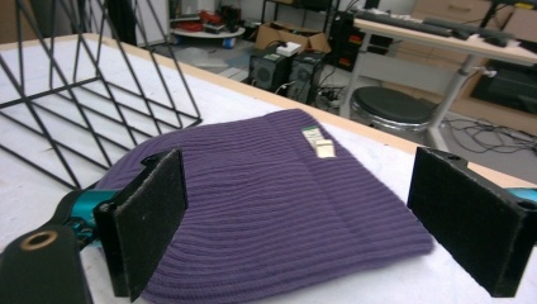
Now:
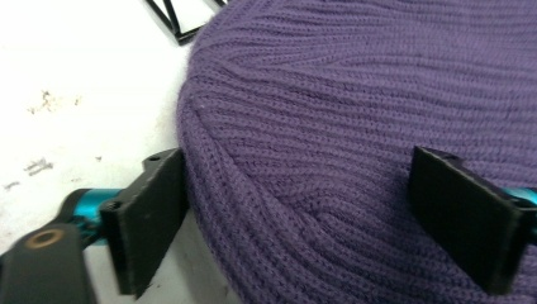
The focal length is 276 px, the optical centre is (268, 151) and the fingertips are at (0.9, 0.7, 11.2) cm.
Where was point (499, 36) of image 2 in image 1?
[251, 150]
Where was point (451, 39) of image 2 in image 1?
[229, 157]
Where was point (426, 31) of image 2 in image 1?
[217, 156]
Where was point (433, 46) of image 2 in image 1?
[220, 162]
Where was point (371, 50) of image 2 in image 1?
[191, 171]
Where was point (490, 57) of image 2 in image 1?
[247, 158]
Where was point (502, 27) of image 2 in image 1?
[252, 145]
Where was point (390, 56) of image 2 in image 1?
[199, 172]
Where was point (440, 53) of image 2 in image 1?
[222, 164]
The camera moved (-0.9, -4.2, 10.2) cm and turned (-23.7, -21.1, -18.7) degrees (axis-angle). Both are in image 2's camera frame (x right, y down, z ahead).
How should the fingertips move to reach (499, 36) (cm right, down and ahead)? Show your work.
In image 1: (251, 150)
Lens distortion: small
Corrected for the turn = (251, 150) rotated by (23.7, 21.1, 18.7) degrees = (381, 38)
Shift in x = 381 - 499 = -118 px
Pixels from centre = 381 - 268 = 113 px
Depth = (focal length * move right - pixels from centre * move ahead) / shift = (276 * (-0.9) - 113 * 10.2) / (-118) = (-248.4 - 1152.6) / (-118) = -1401 / (-118) = 11.9 cm
Right of the camera = (x - centre x) * depth / focal length = (499 - 268) * 11.9 / 276 = 10.0 cm
Down from the camera = (y - centre y) * depth / focal length = (36 - 151) * 11.9 / 276 = -5.0 cm
Offset = (right, down, depth) - fingertips = (10.0, -5.0, 11.9) - (0.9, 0.7, 11.2) = (9.1, -5.7, 0.7) cm
Between the fingers? no
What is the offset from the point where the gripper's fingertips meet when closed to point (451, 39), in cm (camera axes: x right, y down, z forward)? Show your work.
In image 1: (229, 157)
Lens distortion: small
Corrected for the turn = (229, 157) rotated by (23.7, 21.1, 18.7) degrees = (353, 40)
Shift in x = 353 - 451 = -98 px
Pixels from centre = 353 - 268 = 85 px
Depth = (focal length * move right - pixels from centre * move ahead) / shift = (276 * (-0.9) - 85 * 10.2) / (-98) = (-248.4 - 867) / (-98) = -1115.4 / (-98) = 11.4 cm
Right of the camera = (x - centre x) * depth / focal length = (451 - 268) * 11.4 / 276 = 7.6 cm
Down from the camera = (y - centre y) * depth / focal length = (39 - 151) * 11.4 / 276 = -4.6 cm
Offset = (right, down, depth) - fingertips = (7.6, -4.6, 11.4) - (0.9, 0.7, 11.2) = (6.7, -5.3, 0.2) cm
Between the fingers? no
